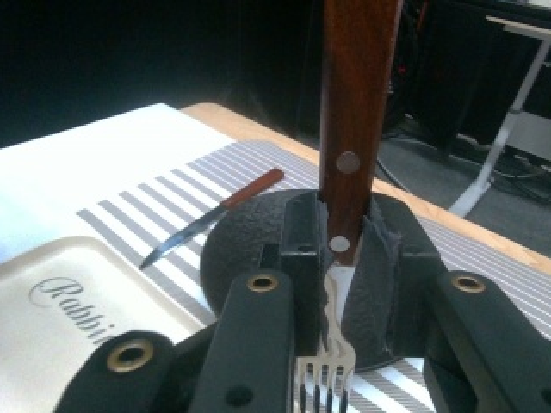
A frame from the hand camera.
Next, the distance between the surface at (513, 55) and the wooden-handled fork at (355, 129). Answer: about 196.4cm
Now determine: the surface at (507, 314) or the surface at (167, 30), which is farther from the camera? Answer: the surface at (167, 30)
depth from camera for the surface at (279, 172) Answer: about 45.6cm
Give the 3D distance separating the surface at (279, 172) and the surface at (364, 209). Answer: about 37.2cm
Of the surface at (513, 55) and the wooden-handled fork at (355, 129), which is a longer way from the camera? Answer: the surface at (513, 55)
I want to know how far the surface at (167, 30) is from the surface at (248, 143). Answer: about 87.1cm
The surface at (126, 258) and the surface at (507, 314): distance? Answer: about 31.4cm
